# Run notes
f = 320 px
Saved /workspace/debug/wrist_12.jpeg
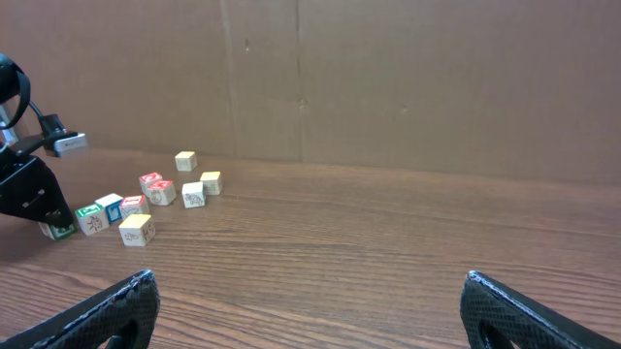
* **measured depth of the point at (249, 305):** 320 millimetres.
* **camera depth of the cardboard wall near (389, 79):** 548 millimetres.
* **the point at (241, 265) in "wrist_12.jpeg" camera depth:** 376 millimetres.
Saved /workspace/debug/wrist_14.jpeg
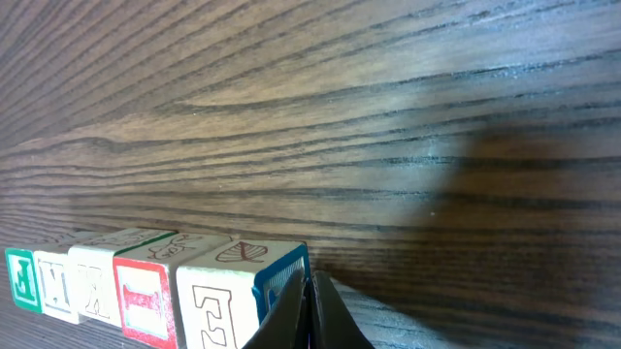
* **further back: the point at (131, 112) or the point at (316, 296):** The point at (131, 112).
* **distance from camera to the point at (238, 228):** 121 millimetres.
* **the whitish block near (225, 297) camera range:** 87 millimetres.
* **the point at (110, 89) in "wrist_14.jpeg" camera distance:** 149 millimetres.
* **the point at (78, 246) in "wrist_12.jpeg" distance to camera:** 414 millimetres.
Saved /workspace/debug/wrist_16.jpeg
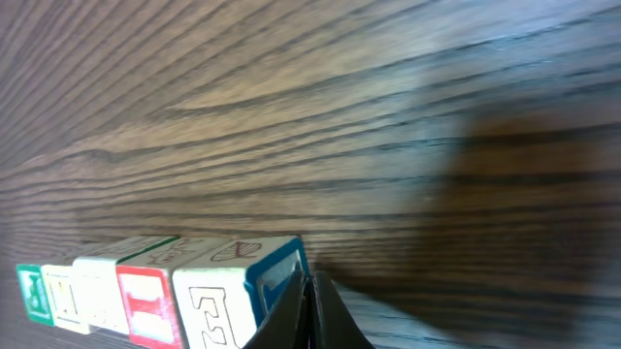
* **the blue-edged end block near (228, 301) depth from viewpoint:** 86 millimetres.
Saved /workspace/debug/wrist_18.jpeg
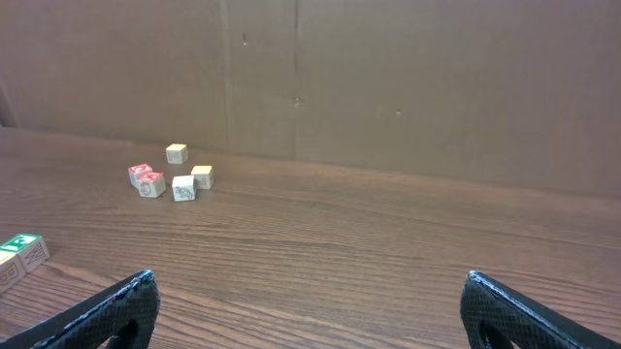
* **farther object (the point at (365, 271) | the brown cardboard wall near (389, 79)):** The brown cardboard wall near (389, 79).
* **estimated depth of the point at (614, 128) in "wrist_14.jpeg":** 68 millimetres.
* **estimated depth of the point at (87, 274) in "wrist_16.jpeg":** 120 millimetres.
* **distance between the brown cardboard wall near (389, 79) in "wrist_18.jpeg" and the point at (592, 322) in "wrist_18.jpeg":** 421 millimetres.
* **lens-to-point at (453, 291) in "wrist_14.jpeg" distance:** 88 millimetres.
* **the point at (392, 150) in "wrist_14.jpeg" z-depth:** 91 millimetres.
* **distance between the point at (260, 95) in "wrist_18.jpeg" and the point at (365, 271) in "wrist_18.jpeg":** 402 millimetres.
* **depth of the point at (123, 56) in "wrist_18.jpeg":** 663 millimetres.
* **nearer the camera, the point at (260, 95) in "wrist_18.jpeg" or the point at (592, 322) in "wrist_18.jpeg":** The point at (592, 322) in "wrist_18.jpeg".
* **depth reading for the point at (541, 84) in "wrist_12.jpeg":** 493 millimetres.
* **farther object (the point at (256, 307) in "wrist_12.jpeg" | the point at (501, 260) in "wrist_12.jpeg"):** The point at (501, 260) in "wrist_12.jpeg".
